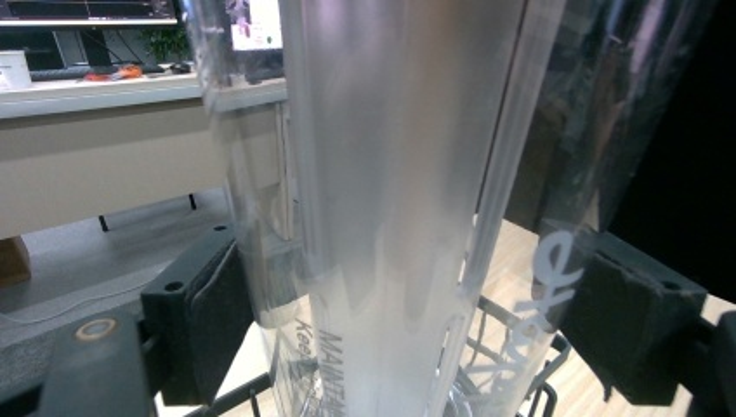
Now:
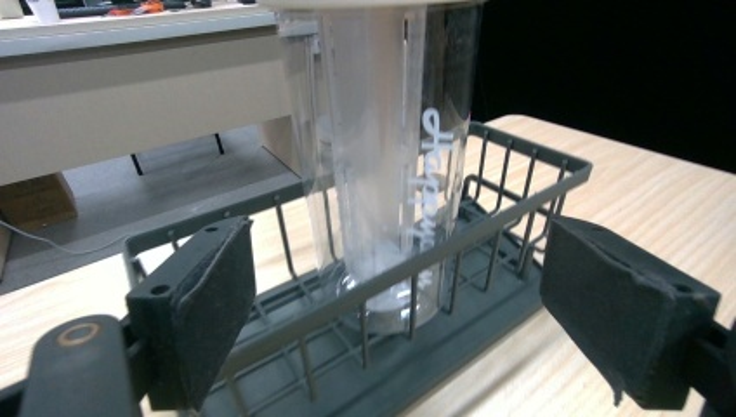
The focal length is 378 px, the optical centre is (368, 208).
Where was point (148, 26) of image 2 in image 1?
[124, 92]
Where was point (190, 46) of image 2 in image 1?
[166, 110]
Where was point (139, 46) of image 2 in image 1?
[114, 110]
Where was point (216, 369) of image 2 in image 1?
on the gripper
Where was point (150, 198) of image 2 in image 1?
[114, 258]
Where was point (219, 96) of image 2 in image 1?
[194, 157]
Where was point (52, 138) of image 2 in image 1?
[11, 202]
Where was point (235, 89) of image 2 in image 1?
[210, 150]
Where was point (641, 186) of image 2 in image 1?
hidden
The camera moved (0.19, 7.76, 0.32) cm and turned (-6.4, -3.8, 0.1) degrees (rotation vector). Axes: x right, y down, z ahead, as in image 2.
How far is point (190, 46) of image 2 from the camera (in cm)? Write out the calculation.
Same point in image 1: (166, 110)
Lens distortion: small
With the camera's turn undone = (166, 110) rotated by (6.4, 3.8, -0.1) degrees = (191, 68)
Parallax in y = 68 − 46 = 22 px
Pixels from centre = 68 − 208 = -140 px
Depth = (focal length × move down − pixels from centre × move ahead) / parallax = (378 × 7.76 − (-140) × 0.32) / 22 = (2933.28 − (-44.8)) / 22 = 2978.08 / 22 = 135.4 cm
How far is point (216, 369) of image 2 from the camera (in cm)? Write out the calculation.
Same point in image 1: it moves with the camera, so can't triangulate
Depth ≈ 7.8 cm
